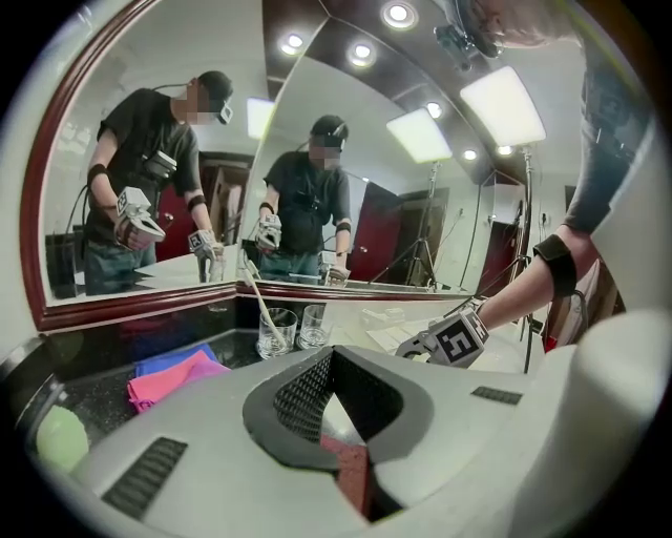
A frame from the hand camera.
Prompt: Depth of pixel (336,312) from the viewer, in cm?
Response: 45.4 centimetres

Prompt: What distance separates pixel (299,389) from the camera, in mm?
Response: 69 millimetres

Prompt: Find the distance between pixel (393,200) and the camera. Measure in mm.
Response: 2040 millimetres

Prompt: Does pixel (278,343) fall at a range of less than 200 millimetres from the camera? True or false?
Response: false

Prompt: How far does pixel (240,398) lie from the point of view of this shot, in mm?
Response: 47 millimetres

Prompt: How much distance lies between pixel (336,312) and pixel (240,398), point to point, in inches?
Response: 16.5 inches

